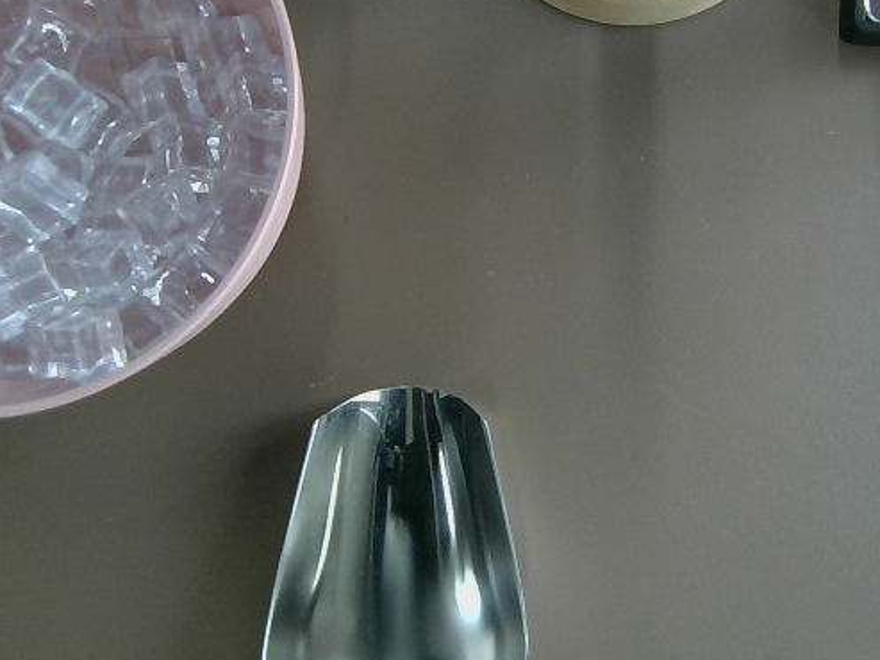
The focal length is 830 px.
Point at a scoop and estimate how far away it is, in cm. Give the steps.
Location: (395, 598)
Edges: (284, 544), (511, 544)
Size in the image = 511 - 284 = 227 px
Real size: about 8.6 cm
Depth = focal length * real size / size in the image = 830 * 8.6 / 227 = 31.4 cm
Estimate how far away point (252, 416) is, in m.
0.350
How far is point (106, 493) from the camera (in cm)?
34.5
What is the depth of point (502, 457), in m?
0.351
